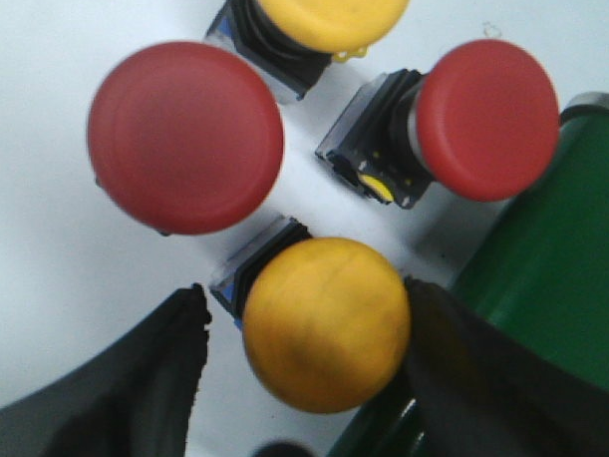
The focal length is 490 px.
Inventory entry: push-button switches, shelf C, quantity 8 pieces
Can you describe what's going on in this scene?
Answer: A gripper's dark, blurry fingers are at the bottom of a close-up view of a pale surface. Several colourful button-like parts with dark bases lie scattered there, and something green runs along the right side.
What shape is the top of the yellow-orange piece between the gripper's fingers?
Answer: Round, like a disc.
Say the depth of the large red button seen at (185, 139). Report lengths in m. No need to be exact.
Answer: It's about 0.09 meters away.
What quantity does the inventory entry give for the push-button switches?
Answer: 8 pieces
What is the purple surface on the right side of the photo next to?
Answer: That surface is green, not purple; it's beside a red-capped button.
What depth would a depth sensor at the camera report for the spot seen at (552, 277) in m? No need to be exact.
Answer: 0.13 meters from the camera.
